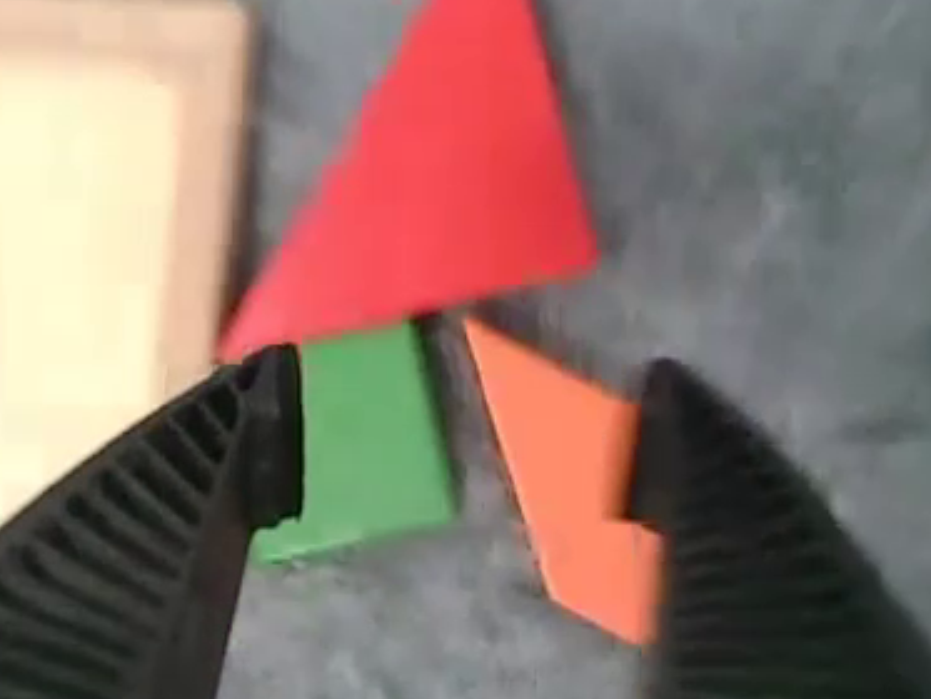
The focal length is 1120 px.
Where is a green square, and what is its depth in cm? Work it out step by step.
Pixel: (358, 443)
Edge pixels: (321, 342), (361, 542)
Size in the image = sqrt((361 - 321)**2 + (542 - 342)**2) = 204 px
Actual size ~ 3.4 cm
Distance = focal length * actual size / size in the image = 1120 * 3.4 / 204 = 18.7 cm
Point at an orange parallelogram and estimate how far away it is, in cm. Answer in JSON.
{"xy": [577, 480], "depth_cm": 18.5}
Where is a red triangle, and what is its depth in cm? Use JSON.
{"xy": [438, 168], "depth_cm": 19.6}
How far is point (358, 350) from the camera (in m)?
0.192
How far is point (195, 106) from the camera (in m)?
0.197
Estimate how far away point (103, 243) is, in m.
0.205
